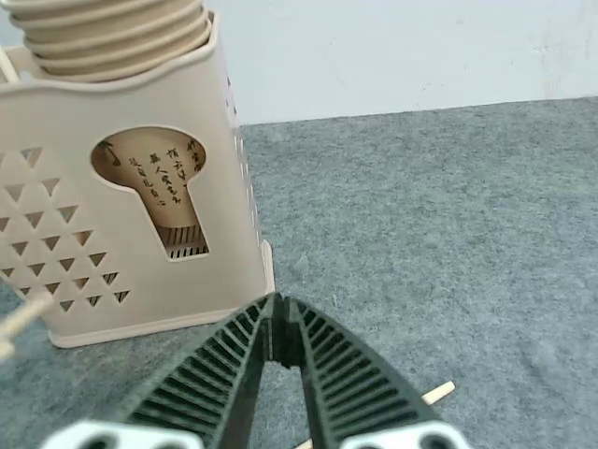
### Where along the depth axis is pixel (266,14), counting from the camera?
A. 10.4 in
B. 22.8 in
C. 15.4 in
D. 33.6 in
C. 15.4 in

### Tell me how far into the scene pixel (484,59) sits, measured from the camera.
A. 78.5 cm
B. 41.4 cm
B. 41.4 cm

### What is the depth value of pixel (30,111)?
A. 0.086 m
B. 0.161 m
B. 0.161 m

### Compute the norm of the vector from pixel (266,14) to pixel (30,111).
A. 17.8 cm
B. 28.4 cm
B. 28.4 cm

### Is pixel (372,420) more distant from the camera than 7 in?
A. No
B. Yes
A. No

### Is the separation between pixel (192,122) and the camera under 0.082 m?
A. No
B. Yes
A. No

